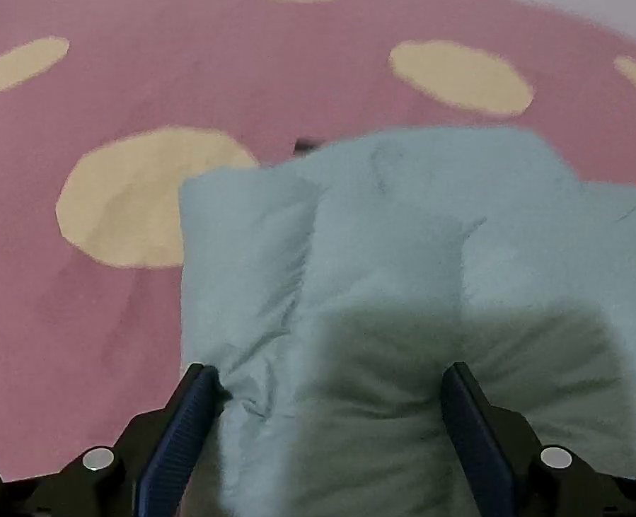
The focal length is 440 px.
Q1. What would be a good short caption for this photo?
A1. Robot gripper over pale blue padded fabric

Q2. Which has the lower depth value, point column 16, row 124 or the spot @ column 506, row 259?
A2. The spot @ column 506, row 259 is nearer.

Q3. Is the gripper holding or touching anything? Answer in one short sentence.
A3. Its fingertips are at the padded, pale blue fabric item, but it isn't clear whether they are gripping it.

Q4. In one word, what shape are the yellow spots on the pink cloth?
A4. Oval

